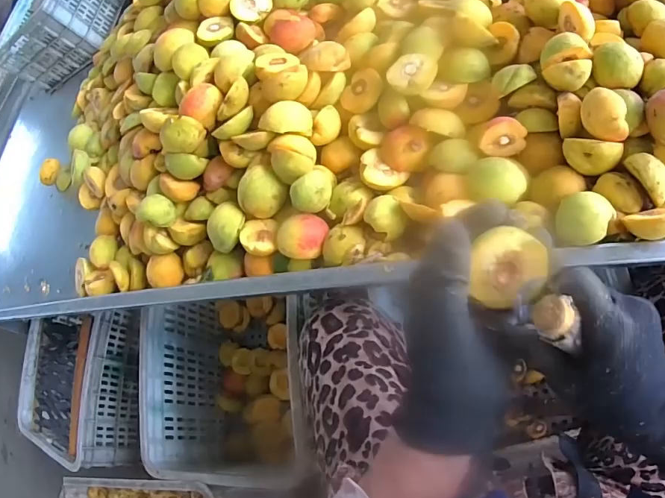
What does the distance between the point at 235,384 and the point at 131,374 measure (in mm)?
281

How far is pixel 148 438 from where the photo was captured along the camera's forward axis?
30.01 inches

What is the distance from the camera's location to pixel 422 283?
0.288 metres

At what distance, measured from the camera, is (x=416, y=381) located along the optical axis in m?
0.285

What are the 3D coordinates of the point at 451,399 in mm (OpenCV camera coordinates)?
(74, 97, 275)

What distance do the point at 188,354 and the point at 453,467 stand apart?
0.764 meters

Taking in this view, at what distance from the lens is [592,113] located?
1.321ft

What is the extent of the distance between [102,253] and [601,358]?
726mm

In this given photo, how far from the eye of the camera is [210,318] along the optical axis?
3.379 feet

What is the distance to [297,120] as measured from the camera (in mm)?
549

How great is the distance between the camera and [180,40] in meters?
0.623

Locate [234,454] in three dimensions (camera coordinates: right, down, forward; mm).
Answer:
(-241, 443, 941)

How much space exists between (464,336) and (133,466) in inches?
43.09

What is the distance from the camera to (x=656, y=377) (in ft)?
0.716

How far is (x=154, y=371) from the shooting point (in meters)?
0.828

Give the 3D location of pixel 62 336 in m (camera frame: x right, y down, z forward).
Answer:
(-0.691, 0.186, 0.988)
